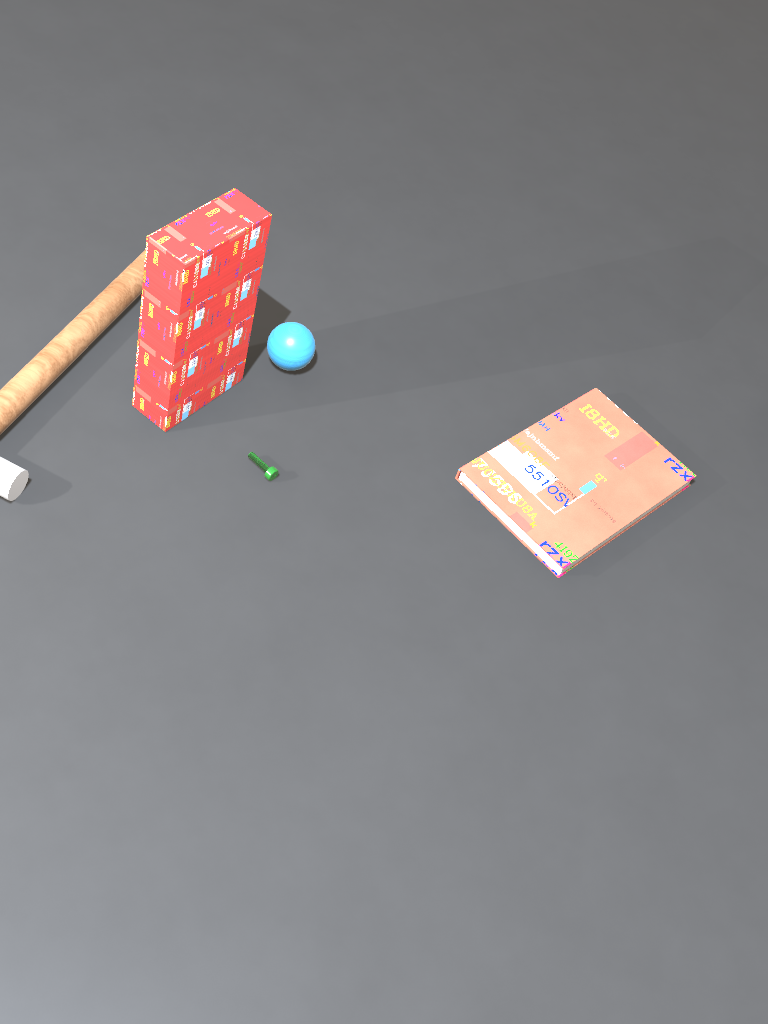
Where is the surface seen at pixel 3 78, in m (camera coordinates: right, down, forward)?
(-0.392, -0.446, 1.307)

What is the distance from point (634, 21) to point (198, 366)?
0.948 metres

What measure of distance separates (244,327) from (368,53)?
1.900 ft

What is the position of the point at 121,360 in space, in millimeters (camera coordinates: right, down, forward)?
(-227, -131, 1100)

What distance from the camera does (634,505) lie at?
3.619 ft

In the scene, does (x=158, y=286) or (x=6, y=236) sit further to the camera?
(x=6, y=236)

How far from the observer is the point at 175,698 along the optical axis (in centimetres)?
90.9

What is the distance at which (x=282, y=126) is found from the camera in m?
1.358

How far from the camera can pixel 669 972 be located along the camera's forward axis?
86.0cm

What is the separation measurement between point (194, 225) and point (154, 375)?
0.136m

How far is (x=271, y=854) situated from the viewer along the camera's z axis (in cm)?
85.2

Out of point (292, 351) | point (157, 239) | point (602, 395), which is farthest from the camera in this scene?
point (602, 395)

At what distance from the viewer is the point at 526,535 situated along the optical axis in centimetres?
106.2

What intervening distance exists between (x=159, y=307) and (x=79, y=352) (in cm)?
14.0

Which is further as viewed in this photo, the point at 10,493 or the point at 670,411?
the point at 670,411

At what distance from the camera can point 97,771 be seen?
0.862 metres

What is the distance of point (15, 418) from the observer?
102.2 cm
